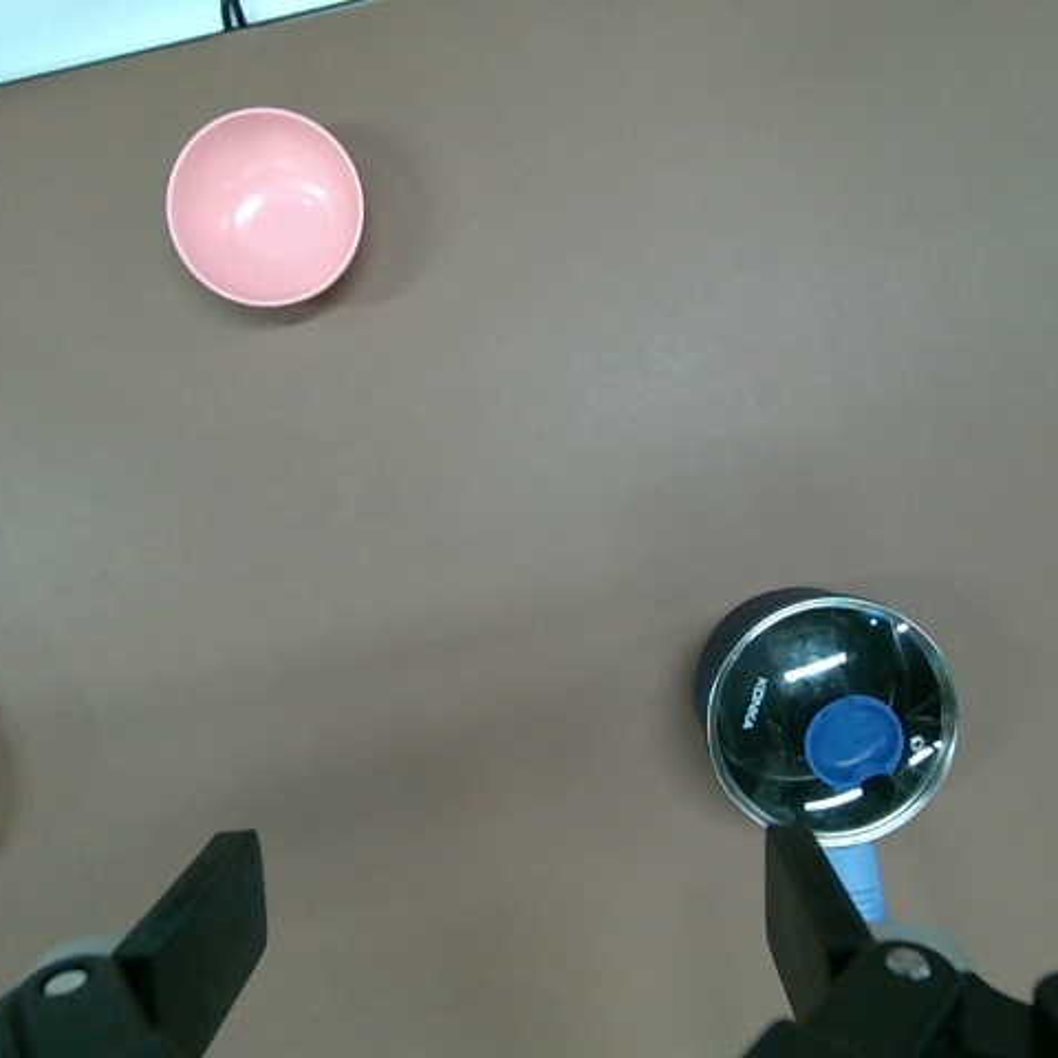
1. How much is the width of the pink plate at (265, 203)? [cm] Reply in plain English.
Width-wise, the pink plate at (265, 203) comes in at 13.3 centimetres.
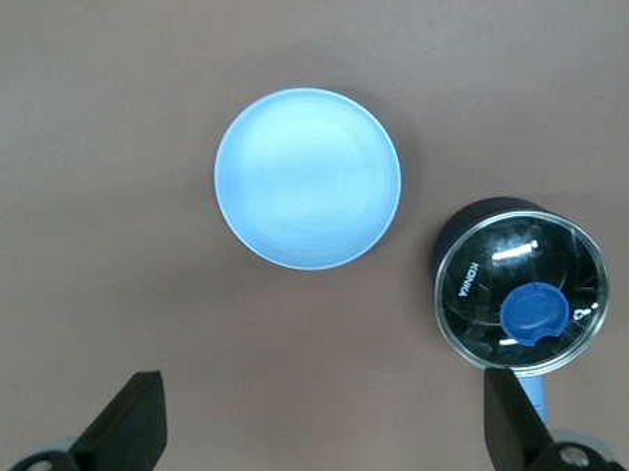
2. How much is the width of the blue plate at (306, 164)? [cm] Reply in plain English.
Width-wise, the blue plate at (306, 164) comes in at 19.8 centimetres.
